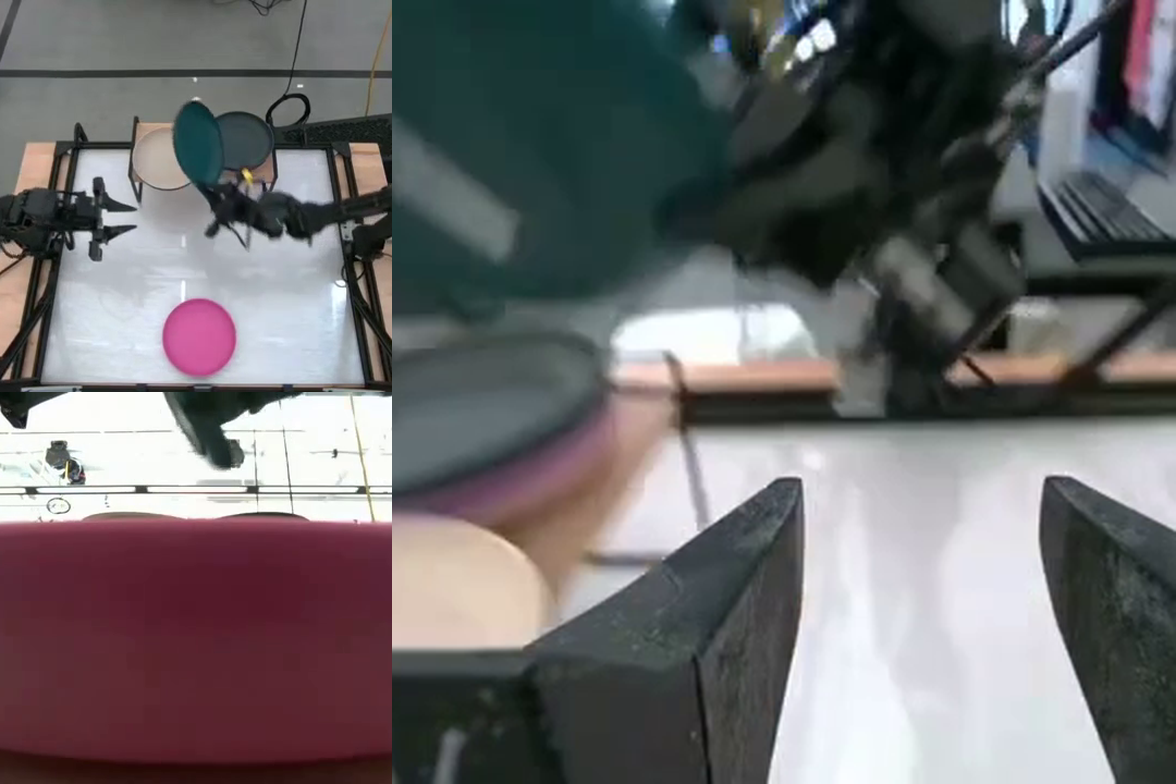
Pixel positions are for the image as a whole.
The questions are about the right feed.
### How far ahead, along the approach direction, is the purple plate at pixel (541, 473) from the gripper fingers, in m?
0.213 meters ahead.

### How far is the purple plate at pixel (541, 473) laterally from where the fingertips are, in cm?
That's 16.7 centimeters to the left.

